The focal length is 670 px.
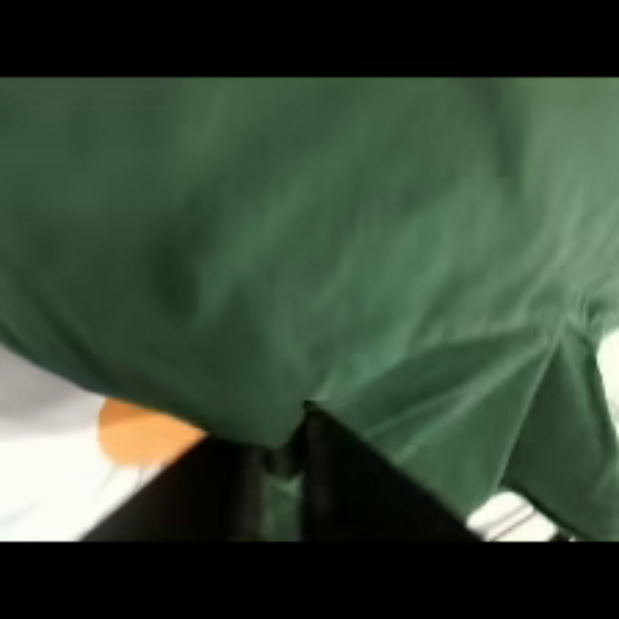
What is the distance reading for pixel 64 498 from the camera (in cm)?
14.8

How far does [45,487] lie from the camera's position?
14.2 cm

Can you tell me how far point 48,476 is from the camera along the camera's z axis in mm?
141

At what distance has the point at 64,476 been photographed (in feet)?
0.472

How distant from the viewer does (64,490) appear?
5.76 inches
